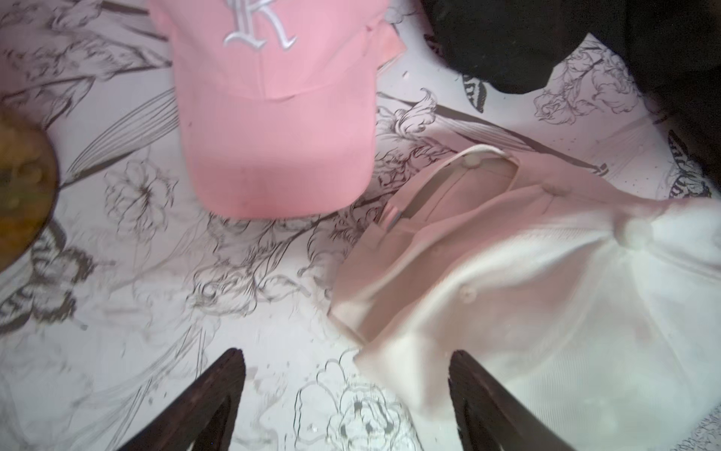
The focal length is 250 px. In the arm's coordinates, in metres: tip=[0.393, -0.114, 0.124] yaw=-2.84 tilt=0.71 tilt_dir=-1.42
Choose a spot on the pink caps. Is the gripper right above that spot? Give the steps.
Pink caps: pixel (273, 117)
Spot straight below the gripper: (330, 320)
Offset right in the picture ~ -0.044 m
Offset up in the picture ~ 0.131 m
Picture right, in the arm's axes = (cos(yaw), sin(yaw)) = (cos(-2.84), sin(-2.84)) = (-0.955, -0.297)
Picture up, in the arm's axes = (-sin(yaw), cos(yaw)) = (0.297, -0.955)
Move = offset right * picture right + offset up * picture up = -0.044 * (-0.955, -0.297) + 0.131 * (0.297, -0.955) = (0.081, -0.112) m
New position = tip + move = (0.393, -0.114) + (0.081, -0.112) = (0.474, -0.226) m
Length of the move = sqrt(0.081**2 + (-0.112)**2) = 0.138 m
Lined up (within 0.02 m)? 0.138 >= 0.02, so no
